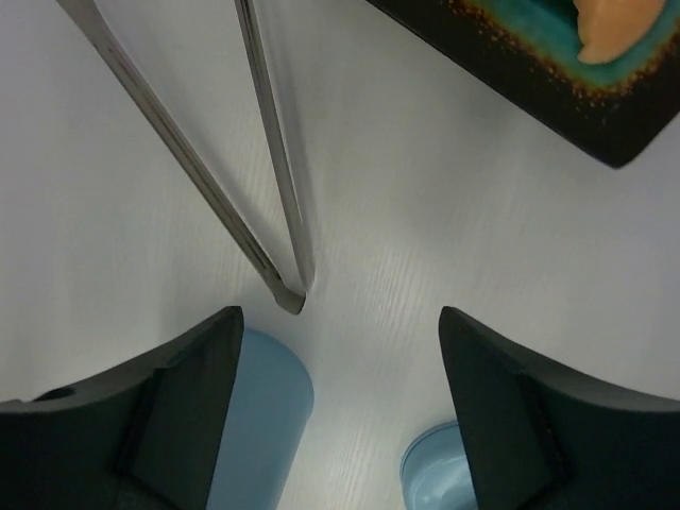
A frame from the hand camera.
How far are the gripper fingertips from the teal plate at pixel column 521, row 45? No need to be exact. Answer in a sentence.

It's 16 centimeters.

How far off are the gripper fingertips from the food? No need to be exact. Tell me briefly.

approx 18 centimeters

